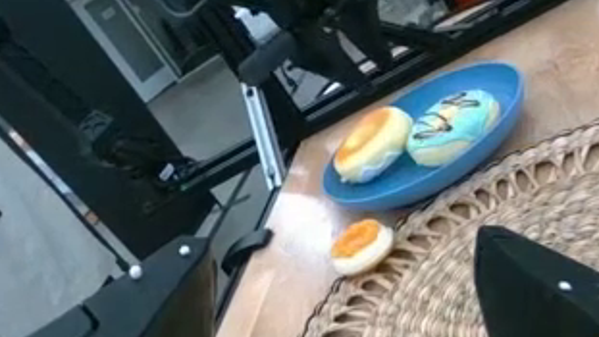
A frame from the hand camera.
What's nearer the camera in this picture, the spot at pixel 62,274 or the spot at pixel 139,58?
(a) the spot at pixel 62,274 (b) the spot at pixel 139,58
a

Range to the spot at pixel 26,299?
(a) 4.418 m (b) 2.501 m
b

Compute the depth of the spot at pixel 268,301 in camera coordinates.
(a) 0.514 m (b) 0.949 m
a

